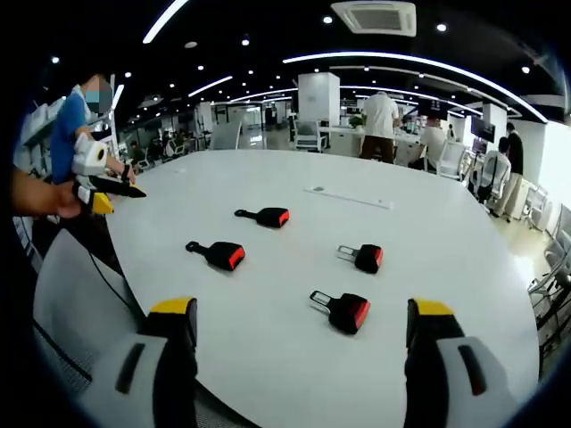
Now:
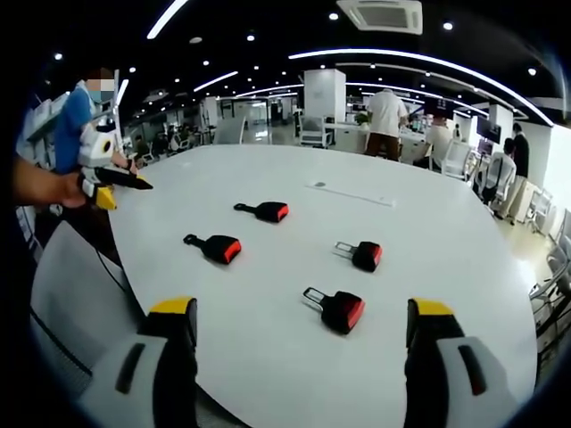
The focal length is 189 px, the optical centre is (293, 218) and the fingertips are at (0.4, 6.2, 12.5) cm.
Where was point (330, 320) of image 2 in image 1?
[337, 321]
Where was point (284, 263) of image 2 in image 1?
[288, 268]
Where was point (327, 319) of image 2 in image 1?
[335, 321]
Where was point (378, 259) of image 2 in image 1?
[380, 261]
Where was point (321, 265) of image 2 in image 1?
[324, 268]
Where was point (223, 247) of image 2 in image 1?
[227, 254]
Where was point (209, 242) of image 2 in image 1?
[212, 248]
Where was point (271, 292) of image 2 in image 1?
[277, 297]
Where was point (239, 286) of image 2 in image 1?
[245, 292]
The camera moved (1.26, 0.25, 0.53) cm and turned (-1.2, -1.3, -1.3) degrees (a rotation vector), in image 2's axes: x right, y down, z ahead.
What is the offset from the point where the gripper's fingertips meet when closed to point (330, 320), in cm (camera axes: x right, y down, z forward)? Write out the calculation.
Same point in image 1: (337, 321)
Lens distortion: too large to triangulate
Depth by eye ~ 21.1 cm
Right of the camera ~ 4.7 cm
Down from the camera ~ 12.9 cm
Offset = (right, down, depth) - fingertips = (4.7, 12.9, 21.1) - (0.4, 6.2, 12.5) = (4.3, 6.7, 8.6) cm
Is that point where the fingertips would close? no
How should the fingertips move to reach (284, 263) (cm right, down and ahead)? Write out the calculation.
Same point in image 1: (288, 268)
Lens distortion: small
Corrected for the turn = (288, 268) rotated by (1.2, 1.3, 1.3) degrees = (291, 264)
Shift in x = 291 - 284 = 7 px, too small to triangulate
Depth by eye ~ 32.4 cm
Right of the camera ~ -1.6 cm
Down from the camera ~ 7.9 cm
Offset = (right, down, depth) - fingertips = (-1.6, 7.9, 32.4) - (0.4, 6.2, 12.5) = (-2.0, 1.7, 19.9) cm
Is that point where the fingertips would close? no
